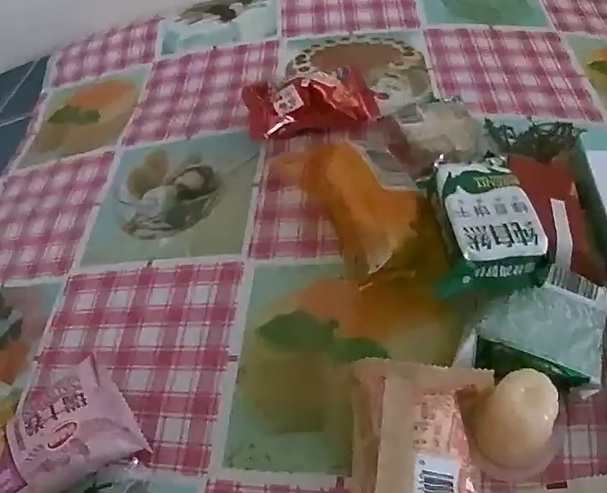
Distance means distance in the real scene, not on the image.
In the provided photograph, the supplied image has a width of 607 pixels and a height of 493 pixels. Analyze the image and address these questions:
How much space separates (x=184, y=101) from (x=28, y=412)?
284 millimetres

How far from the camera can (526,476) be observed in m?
0.188

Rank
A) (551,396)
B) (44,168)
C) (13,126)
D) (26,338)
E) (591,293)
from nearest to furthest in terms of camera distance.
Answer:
(551,396)
(591,293)
(26,338)
(44,168)
(13,126)

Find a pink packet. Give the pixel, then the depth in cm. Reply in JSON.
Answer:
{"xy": [65, 435], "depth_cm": 19.7}

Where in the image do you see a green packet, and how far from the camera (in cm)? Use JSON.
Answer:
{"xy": [489, 225], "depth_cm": 20.8}

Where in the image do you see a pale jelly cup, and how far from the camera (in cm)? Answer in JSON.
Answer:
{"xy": [522, 418], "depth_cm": 17.4}

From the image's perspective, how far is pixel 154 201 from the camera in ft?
1.106

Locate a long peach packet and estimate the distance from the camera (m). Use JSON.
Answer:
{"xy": [413, 477], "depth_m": 0.162}

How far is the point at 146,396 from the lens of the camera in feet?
0.795

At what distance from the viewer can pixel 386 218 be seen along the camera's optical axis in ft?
0.796

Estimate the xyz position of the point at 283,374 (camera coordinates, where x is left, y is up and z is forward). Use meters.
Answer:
(0.009, -0.060, 0.238)

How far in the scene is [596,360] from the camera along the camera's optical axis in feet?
0.629

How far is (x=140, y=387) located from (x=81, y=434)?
5.1 cm

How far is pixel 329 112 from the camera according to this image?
1.045 ft

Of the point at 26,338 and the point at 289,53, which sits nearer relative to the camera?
the point at 26,338

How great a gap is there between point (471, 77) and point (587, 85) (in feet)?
0.310

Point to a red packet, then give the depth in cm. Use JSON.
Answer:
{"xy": [308, 104], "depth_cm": 31.9}

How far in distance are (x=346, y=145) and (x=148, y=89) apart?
0.241 meters

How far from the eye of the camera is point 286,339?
0.820 ft

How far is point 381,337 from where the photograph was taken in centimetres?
24.2

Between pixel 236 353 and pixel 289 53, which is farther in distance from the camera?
pixel 289 53

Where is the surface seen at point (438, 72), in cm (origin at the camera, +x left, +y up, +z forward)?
(-10.5, 13.7, 37.3)

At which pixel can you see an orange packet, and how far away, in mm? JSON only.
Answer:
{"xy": [367, 204], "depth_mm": 248}
